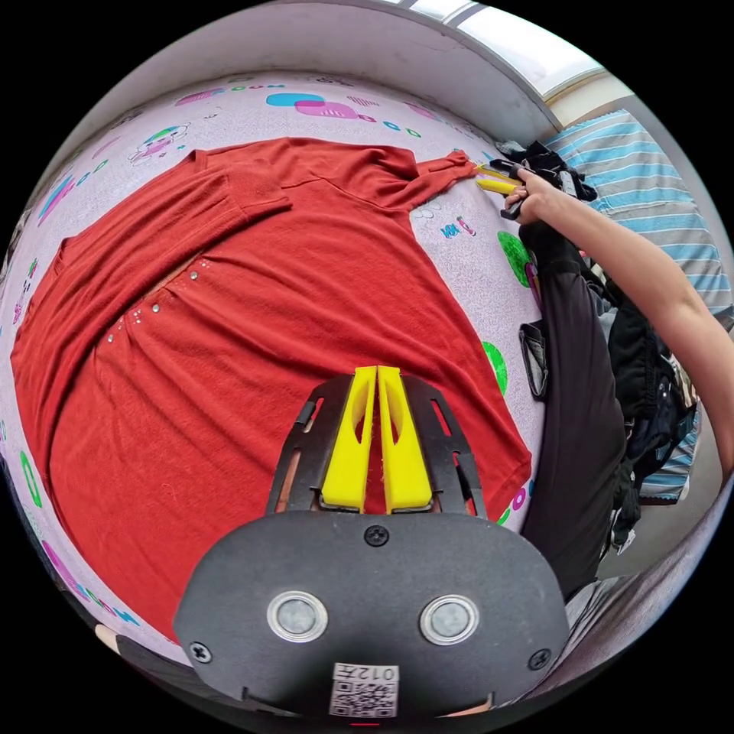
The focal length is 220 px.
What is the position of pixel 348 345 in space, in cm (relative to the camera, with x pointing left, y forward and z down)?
(1.9, 17.5, -2.2)

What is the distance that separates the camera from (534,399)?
11.26 inches

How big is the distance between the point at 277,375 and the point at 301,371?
0.061 ft

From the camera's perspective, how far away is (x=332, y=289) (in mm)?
179

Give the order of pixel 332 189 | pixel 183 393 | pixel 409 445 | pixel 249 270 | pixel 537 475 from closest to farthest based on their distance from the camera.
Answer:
pixel 409 445
pixel 183 393
pixel 249 270
pixel 332 189
pixel 537 475

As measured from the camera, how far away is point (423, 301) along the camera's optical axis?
0.715 ft

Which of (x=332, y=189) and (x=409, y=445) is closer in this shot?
(x=409, y=445)

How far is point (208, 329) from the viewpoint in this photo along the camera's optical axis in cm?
13.7

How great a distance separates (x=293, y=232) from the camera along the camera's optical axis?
0.563ft

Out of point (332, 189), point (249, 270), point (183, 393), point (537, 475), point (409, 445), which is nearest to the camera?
point (409, 445)

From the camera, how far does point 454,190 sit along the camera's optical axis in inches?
11.83

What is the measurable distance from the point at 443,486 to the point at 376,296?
173 millimetres

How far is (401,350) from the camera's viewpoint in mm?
188

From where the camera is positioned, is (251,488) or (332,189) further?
(332,189)

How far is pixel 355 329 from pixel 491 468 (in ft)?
0.748

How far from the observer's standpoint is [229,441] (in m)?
0.134

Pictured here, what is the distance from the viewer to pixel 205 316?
0.437 feet

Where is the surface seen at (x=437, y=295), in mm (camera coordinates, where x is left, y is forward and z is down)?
(-74, 226, -86)

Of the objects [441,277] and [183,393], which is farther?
[441,277]

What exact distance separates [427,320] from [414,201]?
0.191 metres

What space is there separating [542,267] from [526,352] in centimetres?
22.7

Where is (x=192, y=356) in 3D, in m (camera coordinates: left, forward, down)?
(0.135, 0.129, -0.012)

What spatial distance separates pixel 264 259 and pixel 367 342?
0.117 meters
